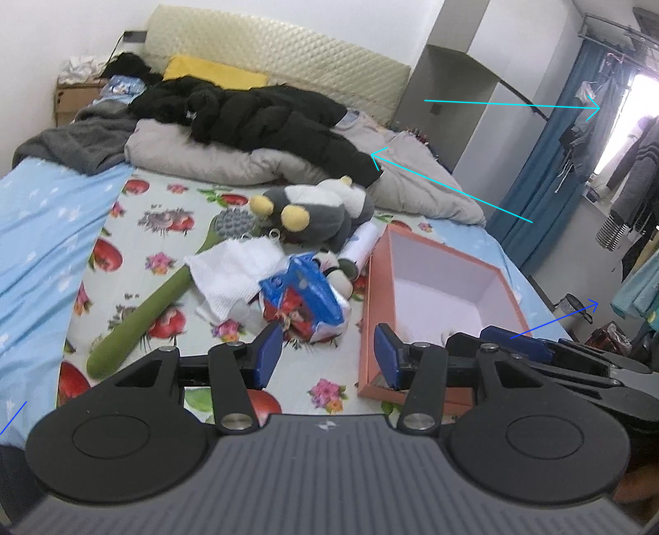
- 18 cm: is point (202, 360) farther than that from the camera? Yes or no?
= No
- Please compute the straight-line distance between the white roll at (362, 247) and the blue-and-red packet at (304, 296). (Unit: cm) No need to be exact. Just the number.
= 21
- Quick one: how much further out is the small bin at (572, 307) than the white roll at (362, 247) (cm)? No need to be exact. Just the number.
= 105
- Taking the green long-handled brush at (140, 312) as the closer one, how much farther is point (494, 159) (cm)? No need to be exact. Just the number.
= 171
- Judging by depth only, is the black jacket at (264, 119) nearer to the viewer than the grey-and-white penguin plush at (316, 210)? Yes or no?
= No
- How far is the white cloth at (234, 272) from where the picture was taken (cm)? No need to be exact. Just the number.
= 51
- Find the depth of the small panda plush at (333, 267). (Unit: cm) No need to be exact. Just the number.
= 57
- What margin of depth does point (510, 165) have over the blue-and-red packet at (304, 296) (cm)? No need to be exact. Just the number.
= 166
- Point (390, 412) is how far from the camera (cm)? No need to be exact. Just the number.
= 42
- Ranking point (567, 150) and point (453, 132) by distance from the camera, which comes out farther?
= point (453, 132)
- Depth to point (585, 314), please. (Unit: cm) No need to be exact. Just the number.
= 167
